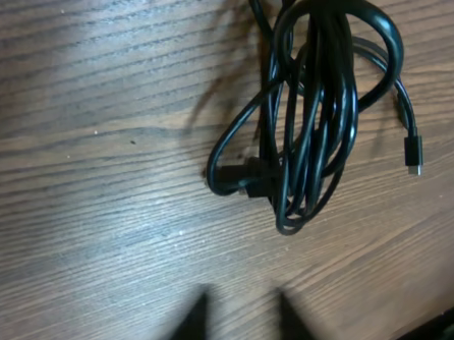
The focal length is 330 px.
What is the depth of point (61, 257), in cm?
19.8
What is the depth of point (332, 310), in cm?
35.4
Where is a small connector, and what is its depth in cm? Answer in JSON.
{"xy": [412, 140], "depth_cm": 25.6}
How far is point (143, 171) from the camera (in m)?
0.198
